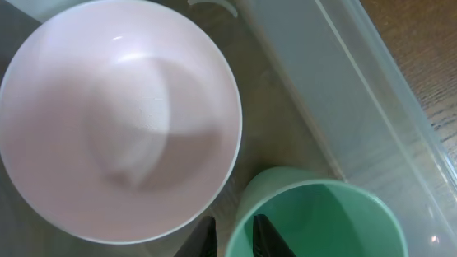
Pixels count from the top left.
Would lining up on the pink bowl @ 119,109 mean heading right? Answer yes or no.
Answer:
No
Give the straight-line distance between the green cup @ 310,214 and the tool tip.
Answer:
About 108 millimetres straight-line.
What's the forward offset of the pink bowl @ 119,109 from the fingertips along the tool axis?
Answer:
Around 103 millimetres to go.
